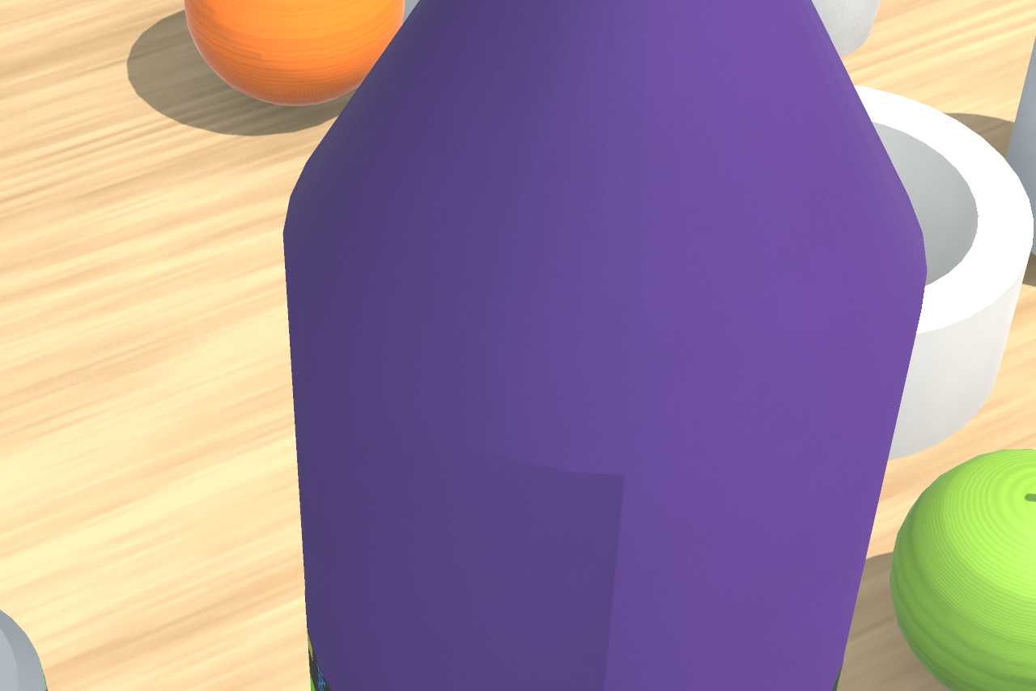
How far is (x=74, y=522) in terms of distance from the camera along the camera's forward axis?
0.559m

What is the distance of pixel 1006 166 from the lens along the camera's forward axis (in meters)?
0.598

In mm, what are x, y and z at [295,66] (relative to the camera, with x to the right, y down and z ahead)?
(-67, -84, 648)

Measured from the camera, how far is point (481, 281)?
0.261 metres

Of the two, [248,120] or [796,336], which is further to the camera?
[248,120]

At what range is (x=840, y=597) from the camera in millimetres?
312

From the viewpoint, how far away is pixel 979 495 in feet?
1.640

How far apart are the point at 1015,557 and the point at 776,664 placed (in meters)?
0.197

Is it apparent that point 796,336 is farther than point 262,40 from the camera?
No

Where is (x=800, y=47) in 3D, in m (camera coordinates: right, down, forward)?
(0.034, -0.036, 0.262)

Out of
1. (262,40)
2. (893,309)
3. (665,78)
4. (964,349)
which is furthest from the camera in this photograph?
(262,40)

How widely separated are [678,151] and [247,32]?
40.8 cm

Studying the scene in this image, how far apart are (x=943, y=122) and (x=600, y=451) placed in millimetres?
372

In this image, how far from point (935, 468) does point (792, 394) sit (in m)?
0.324

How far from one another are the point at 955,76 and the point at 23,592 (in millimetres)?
347

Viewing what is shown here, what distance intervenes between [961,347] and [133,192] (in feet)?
0.829

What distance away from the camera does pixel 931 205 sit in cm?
61.3

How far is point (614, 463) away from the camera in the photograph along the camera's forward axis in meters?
0.264

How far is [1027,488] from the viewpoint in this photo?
0.498 m

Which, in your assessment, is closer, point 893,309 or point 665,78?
point 665,78

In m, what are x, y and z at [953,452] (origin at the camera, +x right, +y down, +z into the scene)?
(0.118, 0.029, 0.586)

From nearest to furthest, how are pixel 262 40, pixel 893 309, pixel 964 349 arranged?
pixel 893 309 < pixel 964 349 < pixel 262 40

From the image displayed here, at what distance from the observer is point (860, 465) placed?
0.946 ft
